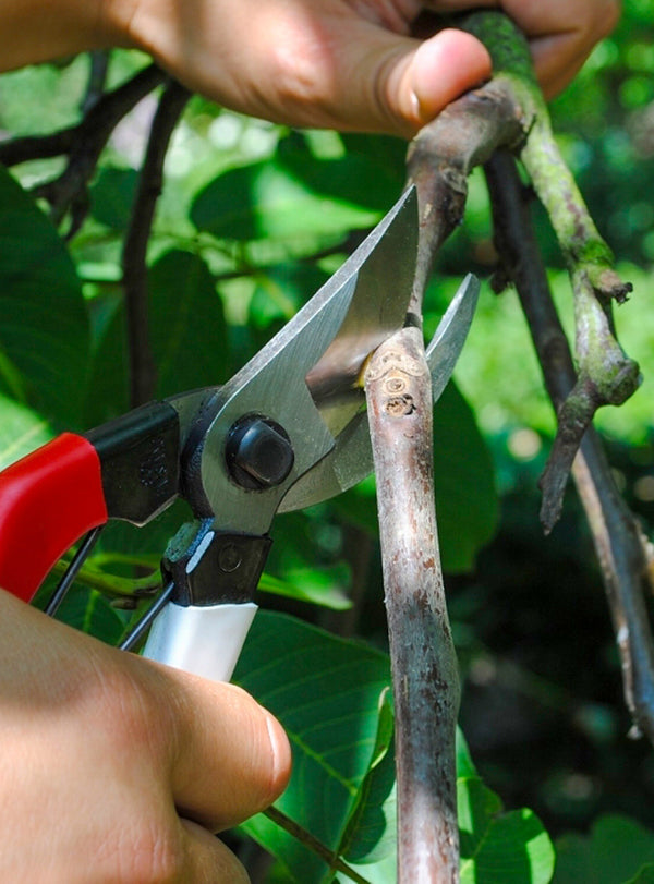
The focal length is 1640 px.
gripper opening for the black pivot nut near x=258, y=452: 14mm
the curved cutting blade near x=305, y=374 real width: 21mm
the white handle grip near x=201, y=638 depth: 300mm
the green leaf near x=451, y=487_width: 47mm
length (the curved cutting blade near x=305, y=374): 72mm
